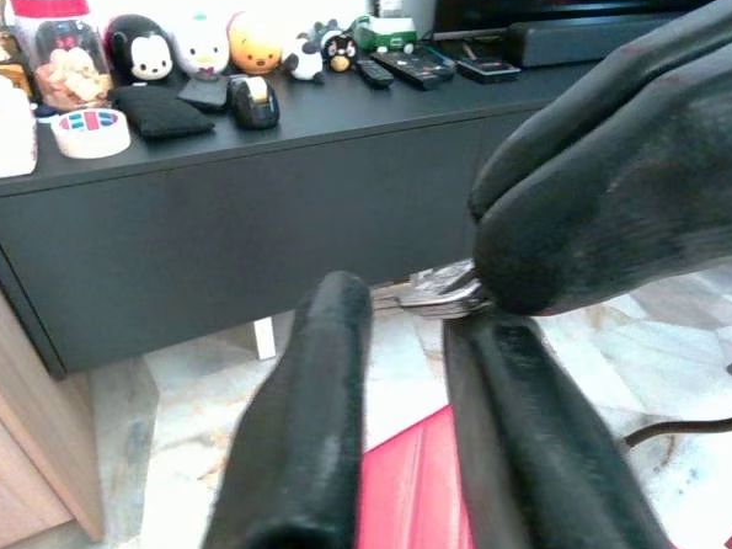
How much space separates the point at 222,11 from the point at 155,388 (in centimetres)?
77.9

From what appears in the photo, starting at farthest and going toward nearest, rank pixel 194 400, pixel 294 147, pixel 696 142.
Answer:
pixel 194 400 > pixel 294 147 > pixel 696 142

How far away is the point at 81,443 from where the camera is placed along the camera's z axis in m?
0.83

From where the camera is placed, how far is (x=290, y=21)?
103.9cm

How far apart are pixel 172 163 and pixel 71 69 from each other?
25.1cm

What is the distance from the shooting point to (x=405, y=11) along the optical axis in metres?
1.15

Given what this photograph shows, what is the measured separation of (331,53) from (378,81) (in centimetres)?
14.0

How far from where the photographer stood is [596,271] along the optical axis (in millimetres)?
69

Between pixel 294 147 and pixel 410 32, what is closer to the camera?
pixel 294 147

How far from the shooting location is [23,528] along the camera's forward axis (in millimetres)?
709

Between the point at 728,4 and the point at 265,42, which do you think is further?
the point at 265,42

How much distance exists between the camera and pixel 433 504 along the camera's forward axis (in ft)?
1.43

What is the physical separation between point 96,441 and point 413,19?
1.13 m

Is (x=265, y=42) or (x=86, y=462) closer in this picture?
(x=86, y=462)

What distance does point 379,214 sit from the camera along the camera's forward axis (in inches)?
35.62

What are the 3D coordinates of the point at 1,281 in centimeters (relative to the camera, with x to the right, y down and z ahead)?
(-48.1, 0.9, 65.4)

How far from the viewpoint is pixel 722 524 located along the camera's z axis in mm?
873

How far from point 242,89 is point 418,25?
590 millimetres

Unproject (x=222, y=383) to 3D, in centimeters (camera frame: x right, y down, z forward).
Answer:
(-31.0, 23.4, 107.0)

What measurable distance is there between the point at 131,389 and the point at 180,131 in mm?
605

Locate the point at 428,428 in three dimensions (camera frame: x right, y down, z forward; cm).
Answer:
(6.3, 15.5, 49.7)

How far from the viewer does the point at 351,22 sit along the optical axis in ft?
3.61

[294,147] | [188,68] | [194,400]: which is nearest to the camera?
[294,147]
